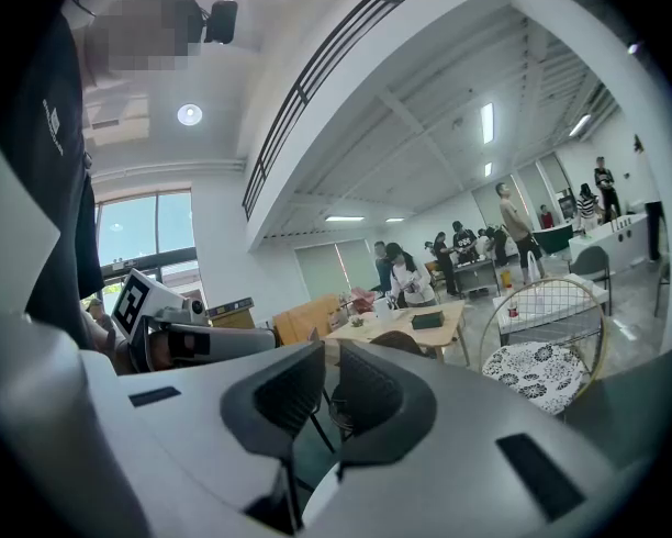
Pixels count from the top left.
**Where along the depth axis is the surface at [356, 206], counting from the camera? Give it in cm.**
358.8 centimetres or so.

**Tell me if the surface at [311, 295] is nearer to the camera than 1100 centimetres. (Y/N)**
Y

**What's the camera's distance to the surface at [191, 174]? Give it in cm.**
298.8 centimetres, roughly.

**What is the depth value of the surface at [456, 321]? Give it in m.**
I'd say 1.071 metres.

